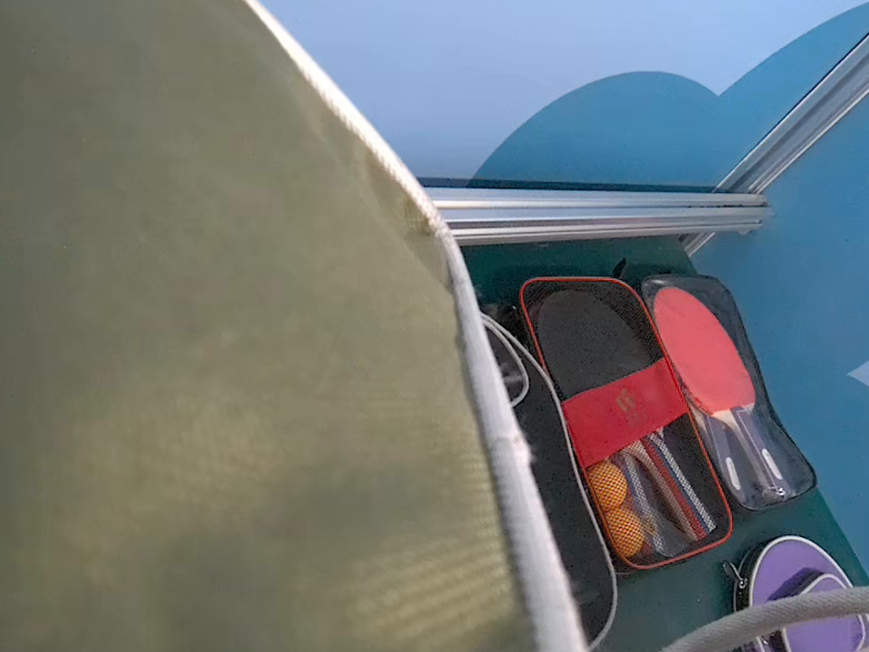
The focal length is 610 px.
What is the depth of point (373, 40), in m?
0.375
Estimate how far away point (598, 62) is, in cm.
48.0
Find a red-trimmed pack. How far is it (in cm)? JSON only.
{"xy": [658, 498], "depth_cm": 54.0}
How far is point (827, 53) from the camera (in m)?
0.621
